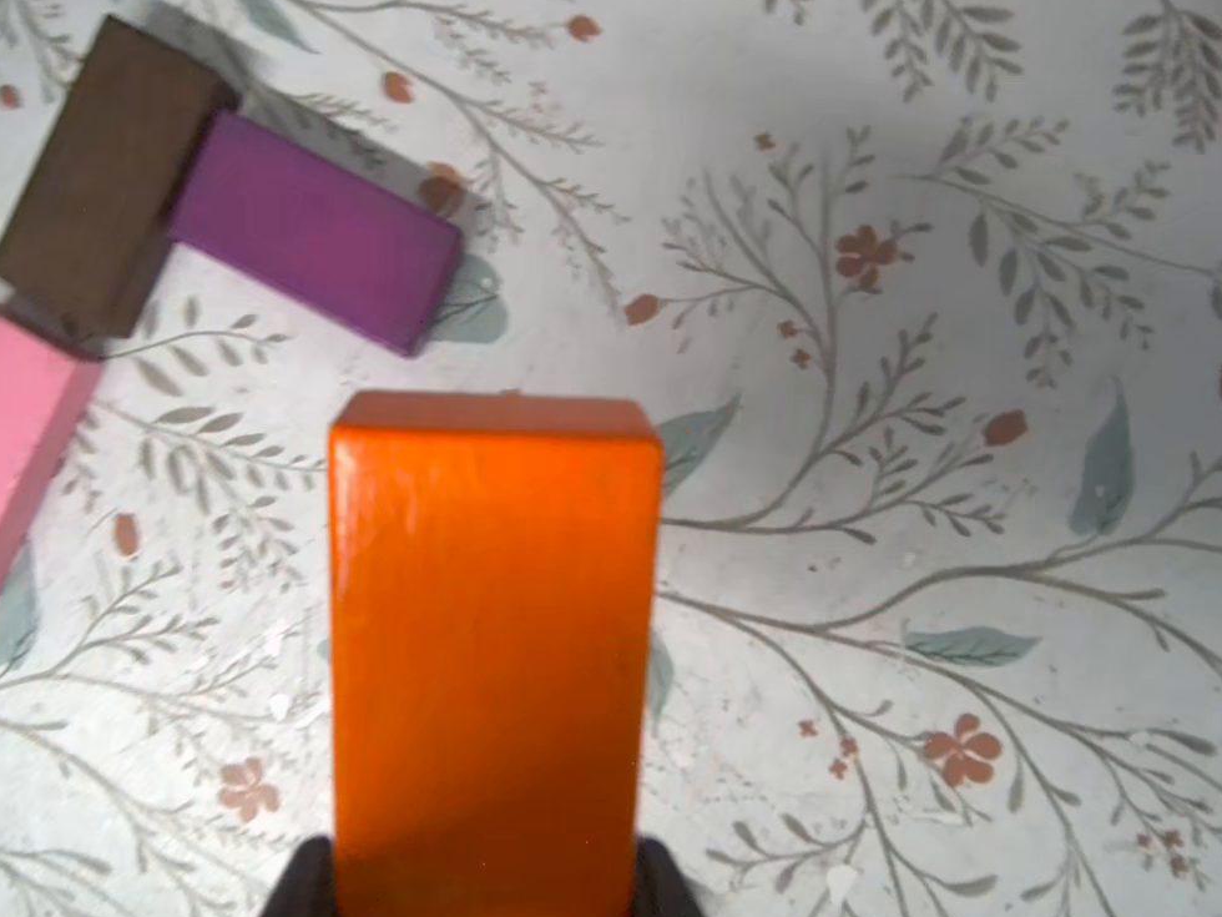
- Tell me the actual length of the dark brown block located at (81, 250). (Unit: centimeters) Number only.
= 6.0
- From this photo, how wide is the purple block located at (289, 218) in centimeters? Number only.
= 2.8
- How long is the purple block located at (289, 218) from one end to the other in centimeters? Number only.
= 6.0
